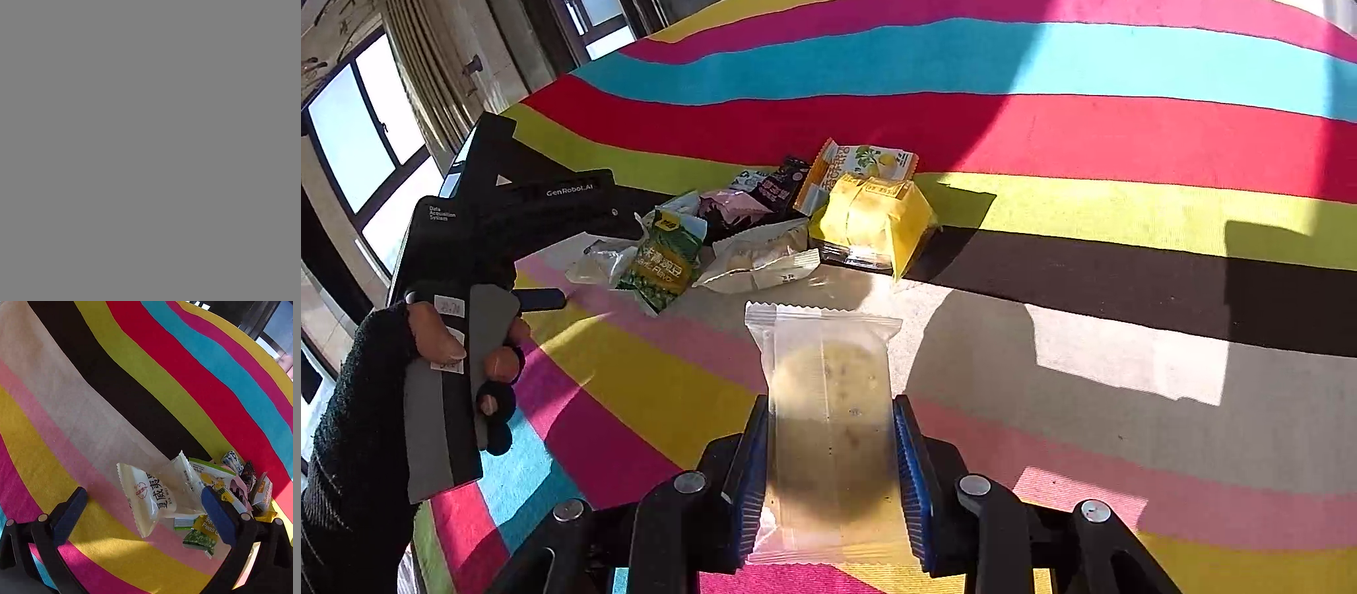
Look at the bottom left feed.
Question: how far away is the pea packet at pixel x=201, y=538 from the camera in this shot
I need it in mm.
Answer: Roughly 96 millimetres.

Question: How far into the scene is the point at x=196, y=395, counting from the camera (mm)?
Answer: Roughly 172 millimetres.

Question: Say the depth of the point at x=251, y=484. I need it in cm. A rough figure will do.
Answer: Roughly 15 centimetres.

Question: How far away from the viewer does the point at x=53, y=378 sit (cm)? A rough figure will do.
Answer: Roughly 12 centimetres.

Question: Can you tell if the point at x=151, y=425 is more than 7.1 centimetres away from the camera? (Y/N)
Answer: Y.

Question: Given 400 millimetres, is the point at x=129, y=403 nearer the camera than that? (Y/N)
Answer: Y.

